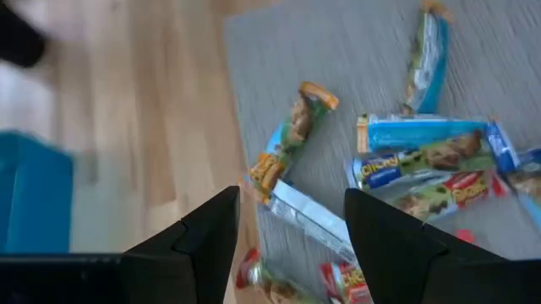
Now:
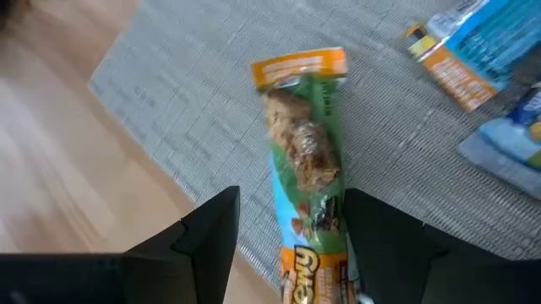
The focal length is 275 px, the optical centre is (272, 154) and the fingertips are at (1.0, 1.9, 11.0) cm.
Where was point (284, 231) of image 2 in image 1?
[270, 146]
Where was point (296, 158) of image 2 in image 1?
[294, 124]
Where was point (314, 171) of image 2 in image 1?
[296, 134]
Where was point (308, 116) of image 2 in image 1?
[308, 114]
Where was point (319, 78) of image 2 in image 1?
[323, 104]
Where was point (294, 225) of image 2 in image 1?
[276, 146]
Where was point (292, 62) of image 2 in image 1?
[319, 91]
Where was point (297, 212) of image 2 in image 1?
[280, 143]
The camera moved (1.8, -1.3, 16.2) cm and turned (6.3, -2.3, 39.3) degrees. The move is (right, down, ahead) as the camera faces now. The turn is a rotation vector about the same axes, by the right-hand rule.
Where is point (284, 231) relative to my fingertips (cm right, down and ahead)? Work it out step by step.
Same point in image 1: (270, 146)
Lens distortion: small
With the camera's turn undone = (270, 146) rotated by (-6.3, 2.3, -39.3) degrees = (286, 173)
Shift in y = 173 - 231 = -58 px
Pixels from centre = 173 - 154 = 19 px
Depth = (focal length * move down - pixels from centre * move ahead) / shift = (275 * (-1.3) - 19 * 16.2) / (-58) = (-357.5 - 307.8) / (-58) = -665.3 / (-58) = 11.5 cm
Right of the camera = (x - centre x) * depth / focal length = (284 - 272) * 11.5 / 275 = 0.5 cm
Down from the camera = (y - centre y) * depth / focal length = (231 - 154) * 11.5 / 275 = 3.2 cm
From the fingertips = (right, down, depth) - fingertips = (0.5, 3.2, 11.5) - (1.0, 1.9, 11.0) = (-0.5, 1.3, 0.5) cm
Would closing now pinch that exact spot? maybe
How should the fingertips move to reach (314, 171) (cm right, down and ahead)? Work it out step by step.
Same point in image 1: (296, 134)
Lens distortion: small
With the camera's turn undone = (296, 134) rotated by (-6.3, 2.3, -39.3) degrees = (298, 148)
Shift in y = 148 - 171 = -23 px
Pixels from centre = 148 - 154 = -6 px
Depth = (focal length * move down - pixels from centre * move ahead) / shift = (275 * (-1.3) - (-6) * 16.2) / (-23) = (-357.5 - (-97.2)) / (-23) = -260.3 / (-23) = 11.3 cm
Right of the camera = (x - centre x) * depth / focal length = (314 - 272) * 11.3 / 275 = 1.7 cm
Down from the camera = (y - centre y) * depth / focal length = (171 - 154) * 11.3 / 275 = 0.7 cm
From the fingertips = (right, down, depth) - fingertips = (1.7, 0.7, 11.3) - (1.0, 1.9, 11.0) = (0.7, -1.2, 0.3) cm
Would closing now pinch that exact spot? maybe
